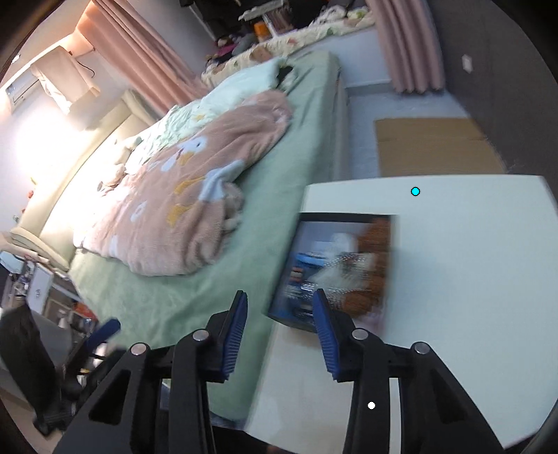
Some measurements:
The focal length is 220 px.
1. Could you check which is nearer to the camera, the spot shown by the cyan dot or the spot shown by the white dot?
the spot shown by the white dot
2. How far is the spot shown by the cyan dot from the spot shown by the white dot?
approximately 0.286 meters
